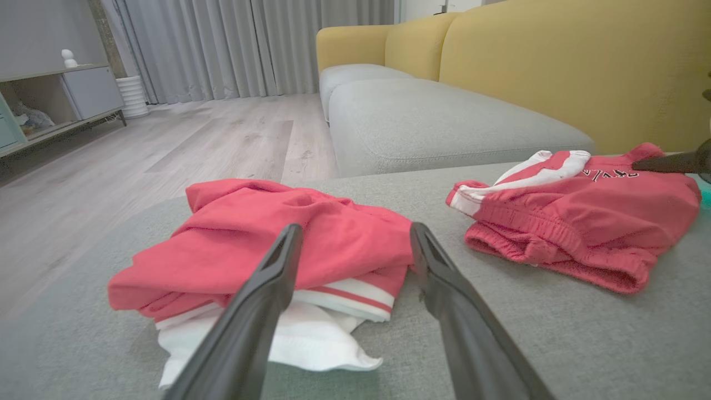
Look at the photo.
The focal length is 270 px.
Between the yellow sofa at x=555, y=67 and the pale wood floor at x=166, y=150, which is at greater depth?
The pale wood floor
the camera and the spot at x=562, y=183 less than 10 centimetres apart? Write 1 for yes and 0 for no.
0
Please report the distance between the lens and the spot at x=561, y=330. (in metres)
0.158 metres
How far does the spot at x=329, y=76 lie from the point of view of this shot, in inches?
75.2 inches
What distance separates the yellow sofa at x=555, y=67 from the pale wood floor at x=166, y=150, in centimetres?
198.4 centimetres
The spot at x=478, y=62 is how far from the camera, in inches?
43.6 inches
